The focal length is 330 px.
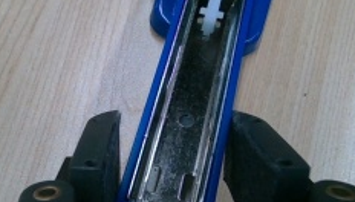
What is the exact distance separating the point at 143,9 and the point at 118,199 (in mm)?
103

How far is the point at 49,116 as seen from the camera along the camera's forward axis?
136mm

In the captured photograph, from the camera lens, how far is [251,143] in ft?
0.267

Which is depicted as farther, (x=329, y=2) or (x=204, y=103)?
(x=329, y=2)

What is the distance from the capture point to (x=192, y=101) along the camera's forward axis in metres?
0.091

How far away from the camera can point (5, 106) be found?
0.135 metres

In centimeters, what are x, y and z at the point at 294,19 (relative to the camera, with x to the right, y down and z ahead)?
(5.4, -3.8, 16.3)

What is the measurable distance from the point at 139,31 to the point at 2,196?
92 mm

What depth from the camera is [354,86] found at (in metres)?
0.154

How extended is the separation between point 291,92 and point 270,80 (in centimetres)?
1.0

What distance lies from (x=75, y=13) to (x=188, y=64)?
8.3cm

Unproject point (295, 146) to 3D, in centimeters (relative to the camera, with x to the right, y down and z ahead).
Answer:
(4.8, 1.9, 14.3)

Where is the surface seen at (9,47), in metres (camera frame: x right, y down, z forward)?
(-0.076, -0.024, 0.144)

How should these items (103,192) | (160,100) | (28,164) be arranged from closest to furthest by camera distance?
1. (103,192)
2. (160,100)
3. (28,164)

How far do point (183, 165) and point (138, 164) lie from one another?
1.1cm

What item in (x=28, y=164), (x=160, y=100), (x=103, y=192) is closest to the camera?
(x=103, y=192)

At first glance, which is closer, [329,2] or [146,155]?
[146,155]

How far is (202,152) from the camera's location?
8.5cm

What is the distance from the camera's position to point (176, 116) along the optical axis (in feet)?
0.292

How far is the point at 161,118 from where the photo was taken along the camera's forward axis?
8.8cm

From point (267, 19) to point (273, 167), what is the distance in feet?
0.346

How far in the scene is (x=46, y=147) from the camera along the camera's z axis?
13.1 centimetres

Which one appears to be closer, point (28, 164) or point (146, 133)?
point (146, 133)
